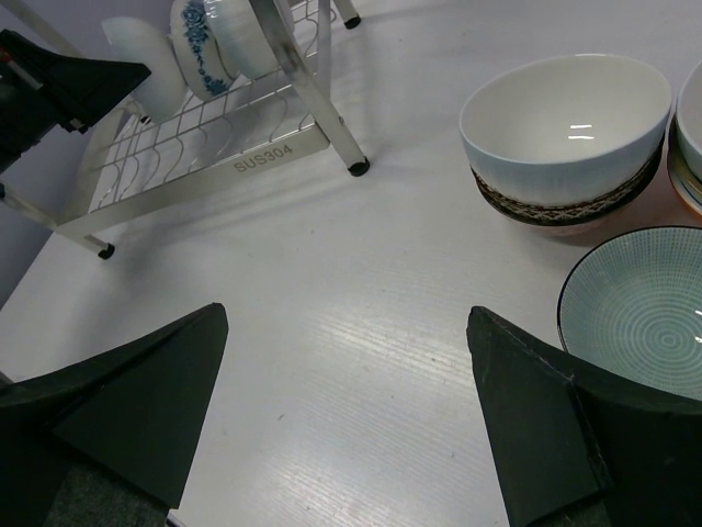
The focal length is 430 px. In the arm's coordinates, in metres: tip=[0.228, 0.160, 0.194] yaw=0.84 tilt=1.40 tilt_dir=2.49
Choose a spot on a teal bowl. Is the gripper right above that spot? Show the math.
Teal bowl: pixel (630, 302)
Where the gripper would land: (474, 410)
Error right in the picture ≈ 0.108 m
Error up in the picture ≈ 0.051 m
Picture right, in the arm's axes = (cos(yaw), sin(yaw)) = (cos(0.84), sin(0.84)) = (0.667, 0.745)
Picture up, in the arm's axes = (-sin(yaw), cos(yaw)) = (-0.745, 0.667)
Move = error right × picture right + error up × picture up = 0.108 × (0.667, 0.745) + 0.051 × (-0.745, 0.667) = (0.034, 0.114) m
Goal = tip + move = (0.228, 0.160) + (0.034, 0.114) = (0.262, 0.274) m
Distance to move = √(0.034² + 0.114²) = 0.119 m
Lined up (within 0.02 m)? 0.119 ≥ 0.02, so no
